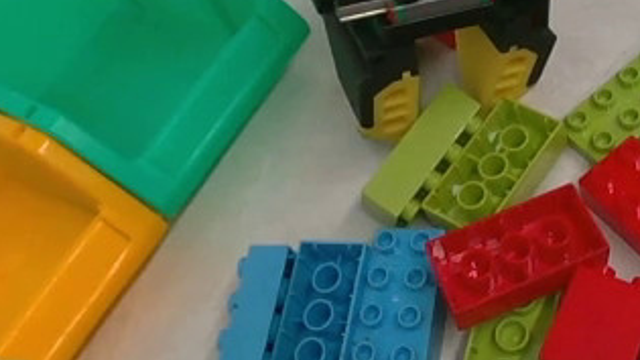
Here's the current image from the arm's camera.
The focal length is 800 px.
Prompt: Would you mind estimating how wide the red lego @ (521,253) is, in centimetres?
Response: 3.5 cm, roughly.

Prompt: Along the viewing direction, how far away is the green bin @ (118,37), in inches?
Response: About 19.4 in.

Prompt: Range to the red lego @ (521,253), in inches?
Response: The red lego @ (521,253) sits about 12.2 in away.

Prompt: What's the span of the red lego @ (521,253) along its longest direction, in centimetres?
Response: Roughly 6.4 cm at its longest.

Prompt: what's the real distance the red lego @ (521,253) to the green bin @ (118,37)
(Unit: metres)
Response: Close to 0.309 m.

